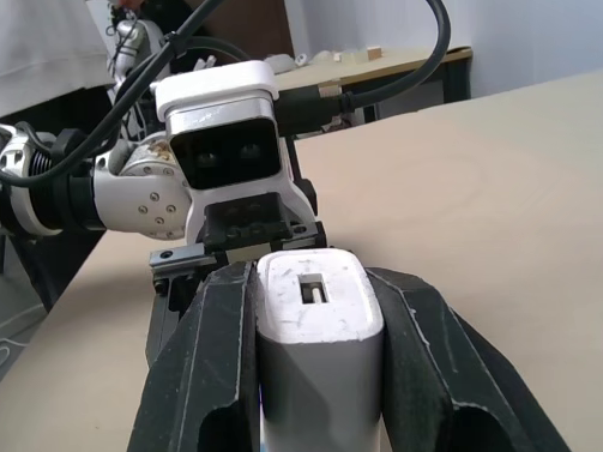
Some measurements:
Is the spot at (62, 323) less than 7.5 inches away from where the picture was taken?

Nope

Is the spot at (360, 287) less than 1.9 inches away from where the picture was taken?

Nope

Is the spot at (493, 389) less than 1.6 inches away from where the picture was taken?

Nope

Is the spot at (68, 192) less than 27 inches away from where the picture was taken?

Yep

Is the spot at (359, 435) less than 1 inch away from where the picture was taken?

Nope

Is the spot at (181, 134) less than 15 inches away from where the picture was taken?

Yep

